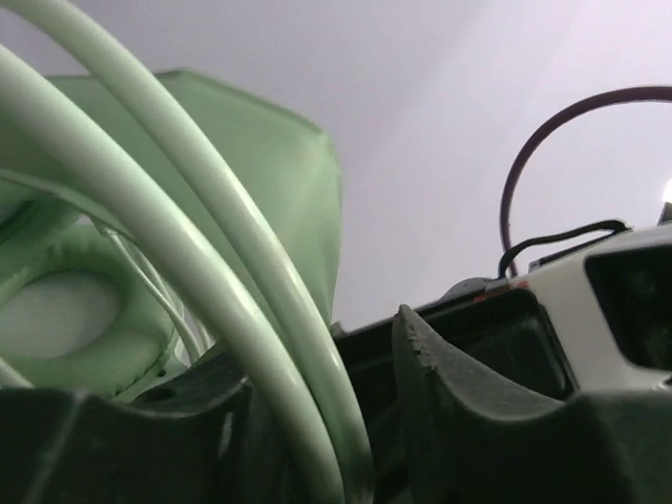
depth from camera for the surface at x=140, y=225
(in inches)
Around 3.2 inches.
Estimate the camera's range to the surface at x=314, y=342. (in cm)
Close to 10.1 centimetres.
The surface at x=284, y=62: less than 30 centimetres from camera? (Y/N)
N
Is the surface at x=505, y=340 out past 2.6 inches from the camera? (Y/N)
Y
